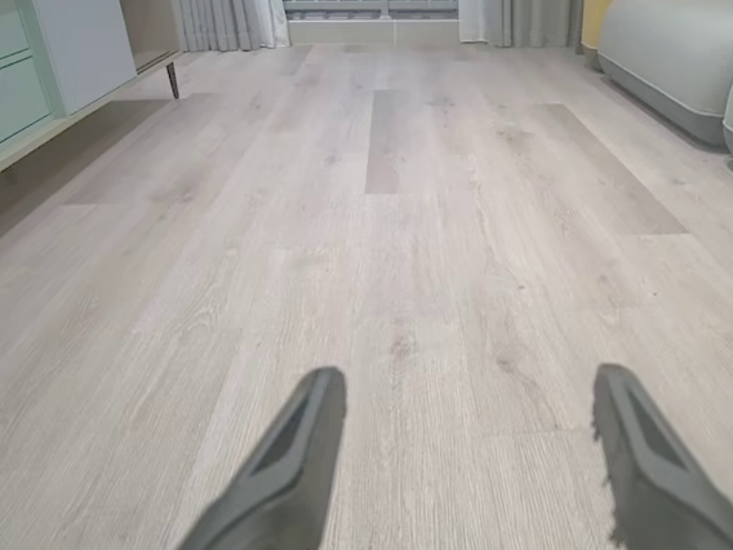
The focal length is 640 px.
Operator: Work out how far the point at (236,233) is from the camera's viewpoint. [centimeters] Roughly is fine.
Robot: around 145 cm
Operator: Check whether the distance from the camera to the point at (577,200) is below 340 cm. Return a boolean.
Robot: true
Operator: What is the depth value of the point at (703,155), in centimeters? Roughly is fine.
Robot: around 175 cm
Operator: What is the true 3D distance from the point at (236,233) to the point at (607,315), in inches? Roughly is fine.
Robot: around 32 in
